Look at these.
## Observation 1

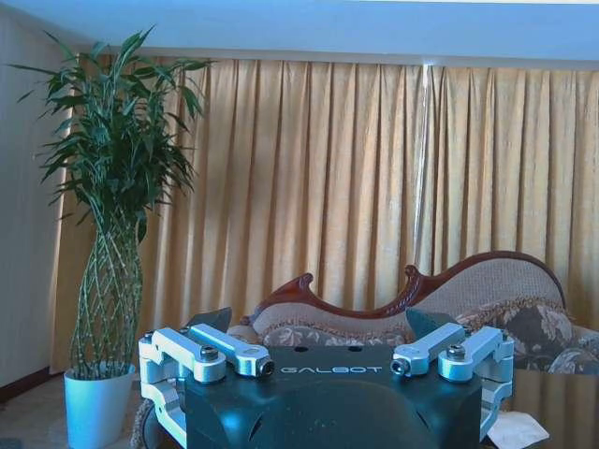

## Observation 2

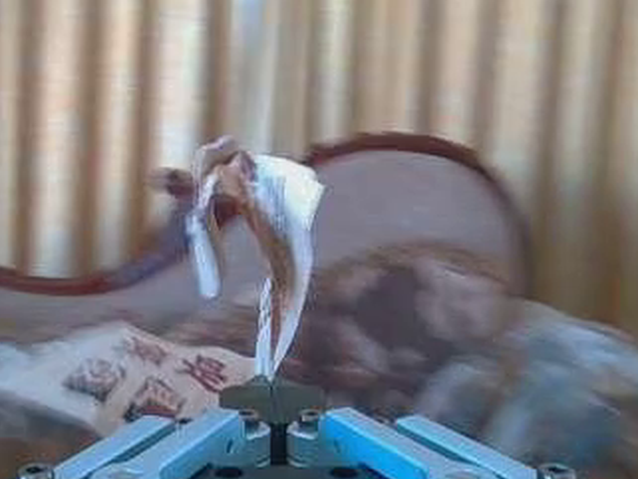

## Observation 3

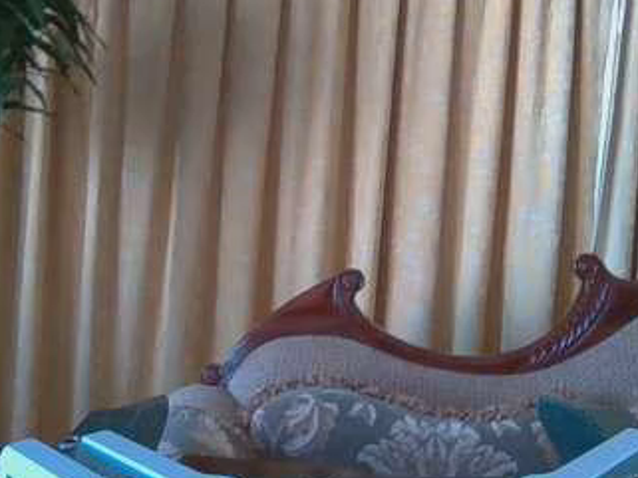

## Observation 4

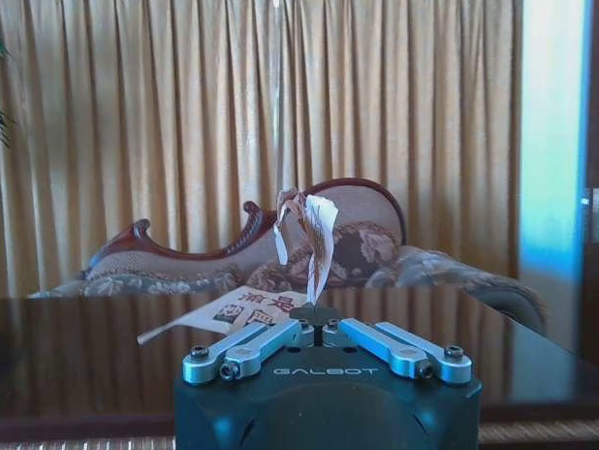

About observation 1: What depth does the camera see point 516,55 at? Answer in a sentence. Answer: The picture puts point 516,55 at a depth of 7.5 ft.
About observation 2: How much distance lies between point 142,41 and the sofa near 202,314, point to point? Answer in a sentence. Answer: The estimated distance from the sofa near 202,314 to point 142,41 is 3.3 ft.
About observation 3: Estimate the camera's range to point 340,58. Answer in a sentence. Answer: The distance from the camera to point 340,58 is 7.9 ft.
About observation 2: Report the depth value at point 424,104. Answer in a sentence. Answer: Relative to the camera, point 424,104 sits at a depth of 7.7 ft.
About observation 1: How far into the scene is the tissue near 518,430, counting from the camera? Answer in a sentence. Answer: The range from the camera to the tissue near 518,430 is 1.6 ft.
